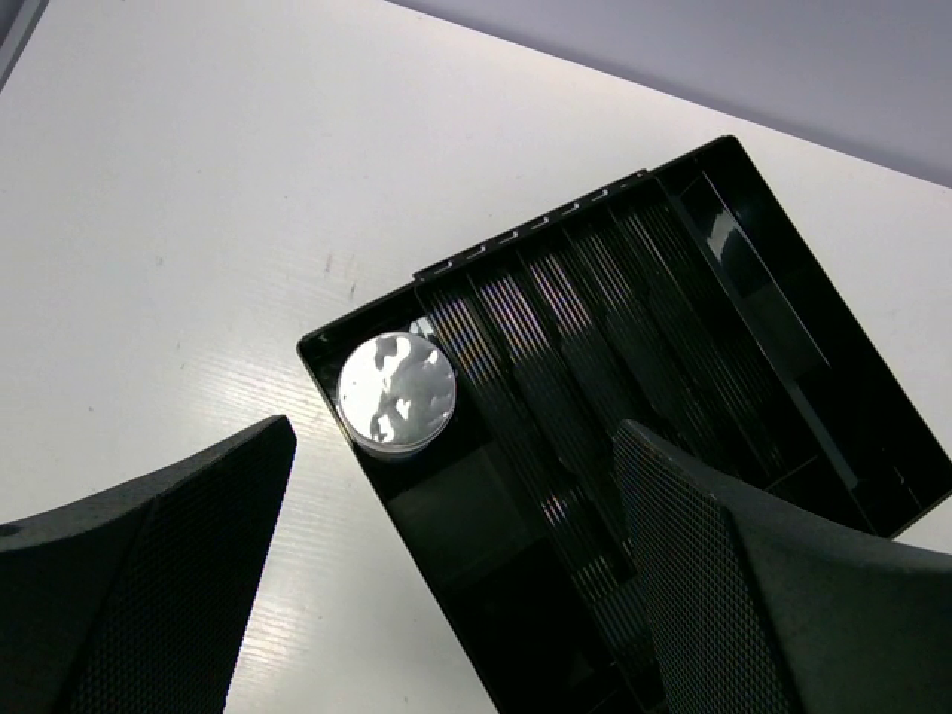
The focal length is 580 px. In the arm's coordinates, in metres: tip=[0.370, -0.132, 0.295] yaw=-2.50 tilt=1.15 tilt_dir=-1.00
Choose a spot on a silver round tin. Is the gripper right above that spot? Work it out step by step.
Silver round tin: at (397, 380)
Going straight down, the gripper lands at: (407, 484)
Offset right in the image ≈ -0.012 m
Offset up in the image ≈ 0.042 m
Image right, in the arm's axes = (cos(yaw), sin(yaw)) = (cos(-2.50), sin(-2.50)) = (-0.801, -0.598)
Image up, in the arm's axes = (-sin(yaw), cos(yaw)) = (0.598, -0.801)
Move = offset right × image right + offset up × image up = -0.012 × (-0.801, -0.598) + 0.042 × (0.598, -0.801) = (0.035, -0.026) m
New position = tip + move = (0.370, -0.132) + (0.035, -0.026) = (0.405, -0.158) m
Distance to move = √(0.035² + (-0.026)²) = 0.044 m
Lined up (within 0.02 m)? 0.044 ≥ 0.02, so no
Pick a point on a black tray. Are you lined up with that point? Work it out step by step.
Black tray: at (665, 301)
Going straight down, the gripper lands at: (407, 484)
Offset right in the image ≈ 0.200 m
Offset up in the image ≈ 0.149 m
Image right, in the arm's axes = (cos(yaw), sin(yaw)) = (cos(-2.50), sin(-2.50)) = (-0.801, -0.598)
Image up, in the arm's axes = (-sin(yaw), cos(yaw)) = (0.598, -0.801)
Move = offset right × image right + offset up × image up = 0.200 × (-0.801, -0.598) + 0.149 × (0.598, -0.801) = (-0.071, -0.239) m
New position = tip + move = (0.370, -0.132) + (-0.071, -0.239) = (0.299, -0.371) m
Distance to move = √((-0.071)² + (-0.239)²) = 0.249 m
Lined up (within 0.02 m)? 0.249 ≥ 0.02, so no
